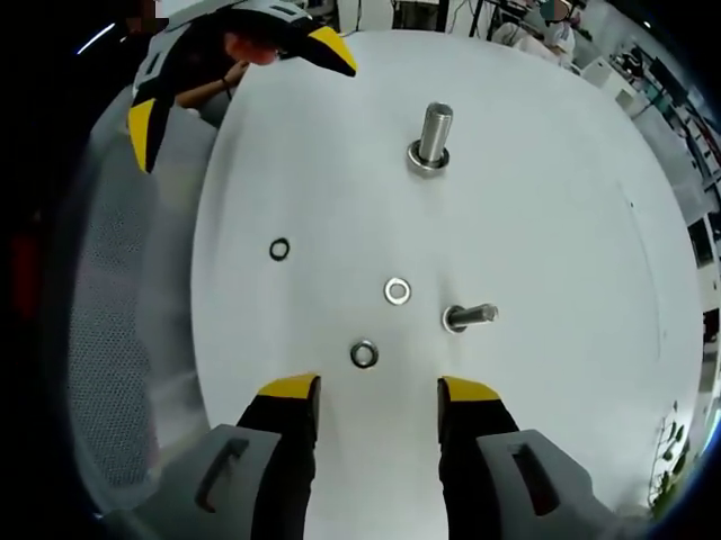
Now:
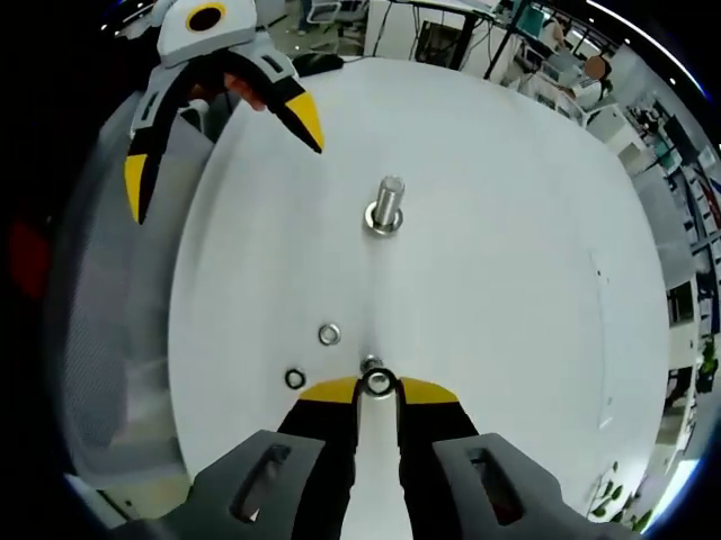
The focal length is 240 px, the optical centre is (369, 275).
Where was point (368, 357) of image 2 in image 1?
[449, 308]
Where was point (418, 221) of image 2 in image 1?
[461, 158]
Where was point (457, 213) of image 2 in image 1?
[496, 149]
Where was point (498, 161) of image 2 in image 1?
[515, 103]
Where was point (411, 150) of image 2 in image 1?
[432, 97]
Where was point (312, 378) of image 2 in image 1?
[384, 349]
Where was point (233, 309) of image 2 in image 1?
[270, 286]
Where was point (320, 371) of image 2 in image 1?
[395, 338]
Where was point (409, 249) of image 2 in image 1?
[461, 186]
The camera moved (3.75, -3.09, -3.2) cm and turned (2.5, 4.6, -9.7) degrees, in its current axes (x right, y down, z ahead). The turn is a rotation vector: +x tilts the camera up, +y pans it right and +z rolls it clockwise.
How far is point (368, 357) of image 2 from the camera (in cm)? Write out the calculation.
Match in image 1: (449, 308)
Lens distortion: small
With the camera's turn undone = (449, 308) rotated by (-2.5, -4.6, 9.7) degrees = (421, 329)
Disparity in x = 421 − 368 = 53 px
Pixels from centre = 421 − 369 = 52 px
Depth = (focal length × move right − pixels from centre × move ahead) / disparity = (240 × 3.75 − 52 × (-3.2)) / 53 = (900 − (-166.4)) / 53 = 1066.4 / 53 = 20.1 cm
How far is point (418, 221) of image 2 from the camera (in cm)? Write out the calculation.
Match in image 1: (461, 158)
Lens distortion: too large to triangulate
Depth ≈ 23.8 cm
